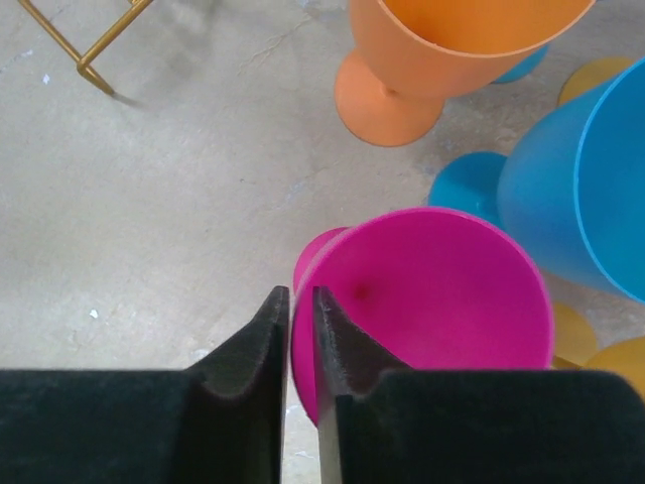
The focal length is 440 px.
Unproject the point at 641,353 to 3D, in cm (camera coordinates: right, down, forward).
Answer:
(13.3, 4.7, 18.6)

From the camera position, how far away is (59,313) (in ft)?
0.972

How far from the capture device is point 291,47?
0.977ft

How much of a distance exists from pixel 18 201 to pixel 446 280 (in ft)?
0.961

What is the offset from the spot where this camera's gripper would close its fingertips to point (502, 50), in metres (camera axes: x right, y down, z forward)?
(0.079, -0.094, 0.028)

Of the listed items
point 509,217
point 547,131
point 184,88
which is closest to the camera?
point 547,131

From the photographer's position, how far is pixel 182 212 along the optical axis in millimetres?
298

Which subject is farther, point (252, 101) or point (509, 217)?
point (252, 101)

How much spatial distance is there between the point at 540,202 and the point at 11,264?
12.84 inches

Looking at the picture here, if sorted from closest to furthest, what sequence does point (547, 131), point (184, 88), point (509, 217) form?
point (547, 131) → point (509, 217) → point (184, 88)

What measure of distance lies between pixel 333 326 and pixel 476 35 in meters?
0.161

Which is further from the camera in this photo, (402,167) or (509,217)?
(402,167)

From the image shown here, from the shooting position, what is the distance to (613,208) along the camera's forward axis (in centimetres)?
20.9

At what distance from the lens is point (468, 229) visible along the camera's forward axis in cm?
13.8

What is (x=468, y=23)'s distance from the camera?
20.3 centimetres

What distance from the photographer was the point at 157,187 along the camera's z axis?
0.297 meters

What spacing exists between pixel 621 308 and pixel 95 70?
1.301 feet

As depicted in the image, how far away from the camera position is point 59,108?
0.294 m

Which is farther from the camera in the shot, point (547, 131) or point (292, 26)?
point (292, 26)

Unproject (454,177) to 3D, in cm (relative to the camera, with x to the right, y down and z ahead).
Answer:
(8.9, -4.3, 30.1)

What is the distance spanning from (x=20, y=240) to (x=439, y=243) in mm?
289

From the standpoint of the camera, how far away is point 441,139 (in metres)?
0.302

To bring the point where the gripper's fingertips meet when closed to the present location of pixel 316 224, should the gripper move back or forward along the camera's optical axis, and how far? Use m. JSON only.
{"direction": "forward", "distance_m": 0.151}

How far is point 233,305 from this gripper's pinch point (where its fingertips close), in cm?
16.2

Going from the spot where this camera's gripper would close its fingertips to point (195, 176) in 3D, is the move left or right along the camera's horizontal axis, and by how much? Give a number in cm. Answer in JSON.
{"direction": "left", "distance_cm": 8.0}

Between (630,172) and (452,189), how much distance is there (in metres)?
0.114

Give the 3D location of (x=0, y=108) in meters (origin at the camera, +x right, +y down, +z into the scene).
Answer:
(-0.223, -0.092, 0.292)
